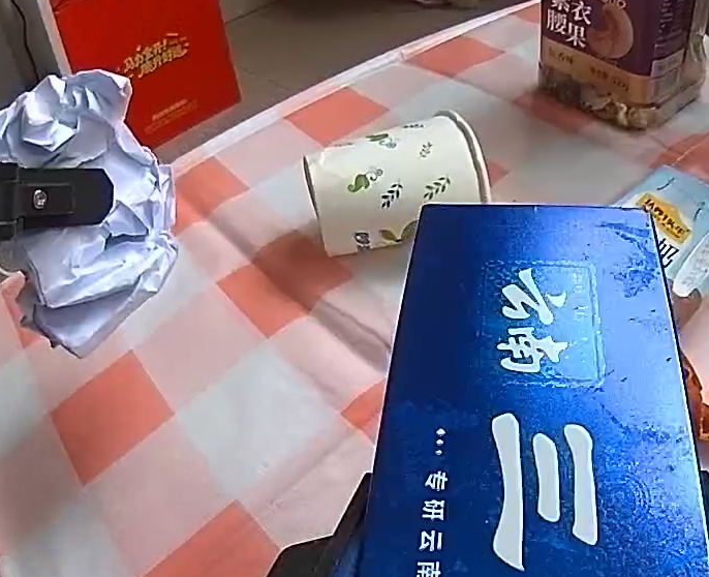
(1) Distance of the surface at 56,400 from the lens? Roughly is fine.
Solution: ~30 cm
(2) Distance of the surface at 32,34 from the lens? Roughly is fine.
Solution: ~81 cm
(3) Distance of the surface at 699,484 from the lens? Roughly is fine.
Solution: ~9 cm
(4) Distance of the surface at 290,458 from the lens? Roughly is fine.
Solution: ~26 cm
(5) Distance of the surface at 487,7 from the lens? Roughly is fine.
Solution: ~117 cm
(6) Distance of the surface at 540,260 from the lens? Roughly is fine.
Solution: ~13 cm
